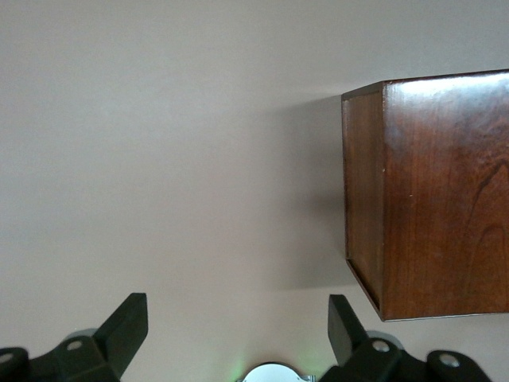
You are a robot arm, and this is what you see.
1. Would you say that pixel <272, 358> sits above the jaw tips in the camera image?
No.
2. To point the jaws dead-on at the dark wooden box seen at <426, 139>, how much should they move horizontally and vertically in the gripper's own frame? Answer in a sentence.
Centering the claw on the dark wooden box seen at <426, 139> means moving it 23.3 cm to the right and 11.3 cm up.
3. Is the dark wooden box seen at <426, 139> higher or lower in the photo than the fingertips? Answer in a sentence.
The dark wooden box seen at <426, 139> is higher in the photo.
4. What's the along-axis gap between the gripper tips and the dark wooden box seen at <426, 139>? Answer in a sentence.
The forward distance from the fingertips along the gripper's axis to the dark wooden box seen at <426, 139> is 25.0 cm.
